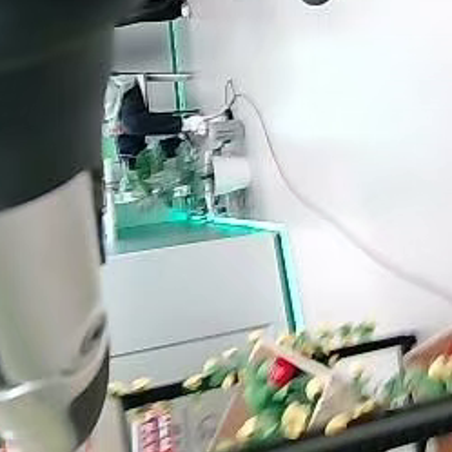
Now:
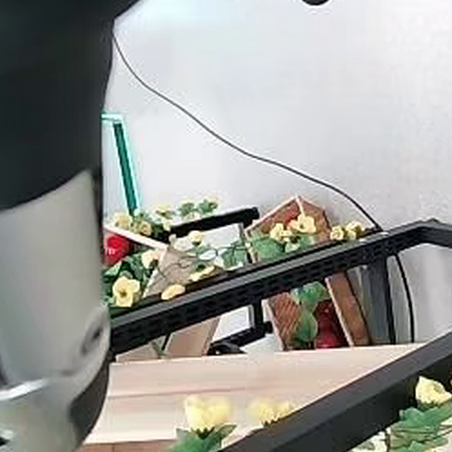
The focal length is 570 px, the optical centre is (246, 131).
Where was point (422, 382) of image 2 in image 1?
out of view
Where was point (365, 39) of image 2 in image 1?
out of view
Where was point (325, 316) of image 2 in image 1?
out of view
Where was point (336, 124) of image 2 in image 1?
out of view
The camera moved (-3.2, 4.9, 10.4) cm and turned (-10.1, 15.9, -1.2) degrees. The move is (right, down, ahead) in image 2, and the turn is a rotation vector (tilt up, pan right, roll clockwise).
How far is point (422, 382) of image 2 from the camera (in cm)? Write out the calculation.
In image 1: out of view, so can't triangulate
Depth by eye ≈ 43.2 cm
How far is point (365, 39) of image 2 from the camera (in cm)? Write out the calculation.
In image 1: out of view, so can't triangulate
Depth by eye ≈ 101.1 cm
